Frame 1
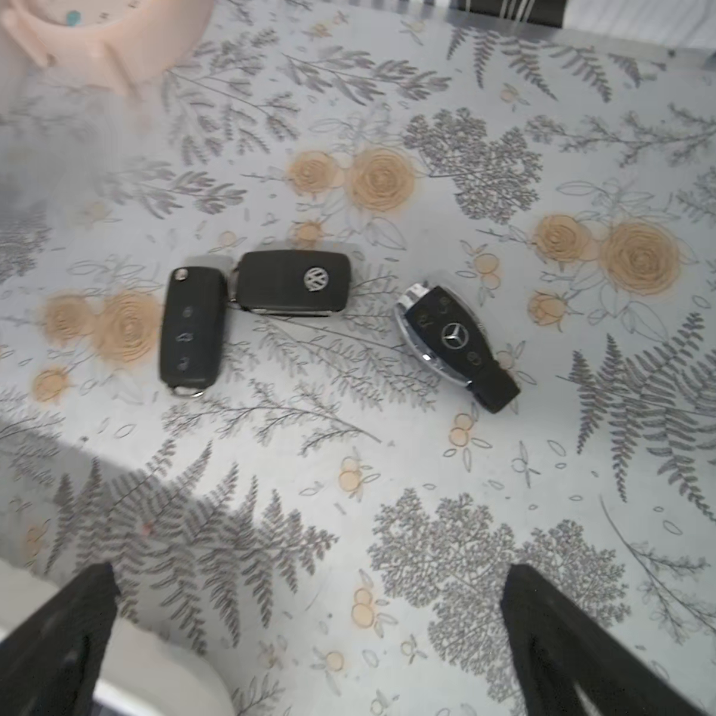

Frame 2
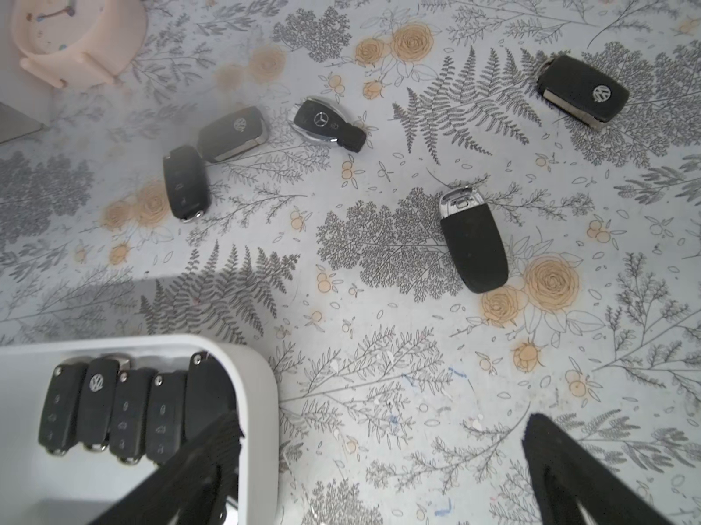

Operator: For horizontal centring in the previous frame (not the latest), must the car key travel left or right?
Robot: right
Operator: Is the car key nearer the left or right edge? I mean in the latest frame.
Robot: right
